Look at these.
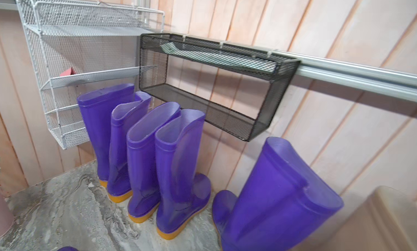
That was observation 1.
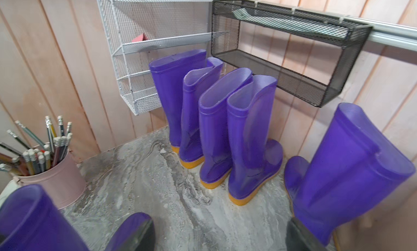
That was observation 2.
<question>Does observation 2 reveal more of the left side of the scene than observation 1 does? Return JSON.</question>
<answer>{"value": "yes"}</answer>
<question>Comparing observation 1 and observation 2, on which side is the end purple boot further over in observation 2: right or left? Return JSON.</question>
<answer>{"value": "right"}</answer>
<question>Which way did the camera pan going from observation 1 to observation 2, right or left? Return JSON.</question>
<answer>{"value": "left"}</answer>
